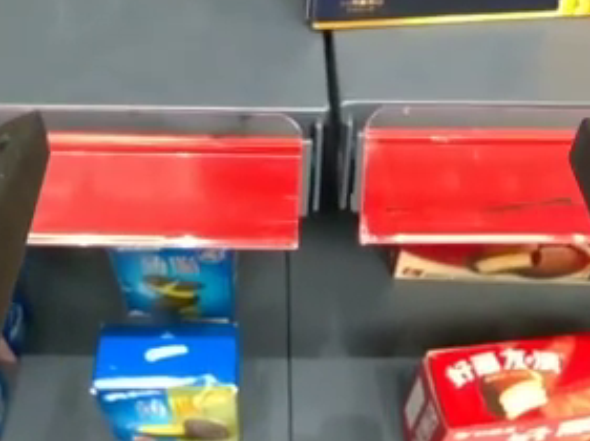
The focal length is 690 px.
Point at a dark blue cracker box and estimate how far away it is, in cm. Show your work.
Position in the image: (164, 379)
Opposite edges: (93, 386), (236, 386)
Size in pixels = 236 - 93 = 143 px
Real size ≈ 9.4 cm
Depth = focal length * real size / size in pixels = 690 * 9.4 / 143 = 45.4 cm
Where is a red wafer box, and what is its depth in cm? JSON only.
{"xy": [536, 402], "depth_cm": 45.4}
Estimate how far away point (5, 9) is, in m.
0.258
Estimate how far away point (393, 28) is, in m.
0.241
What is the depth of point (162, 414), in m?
0.488
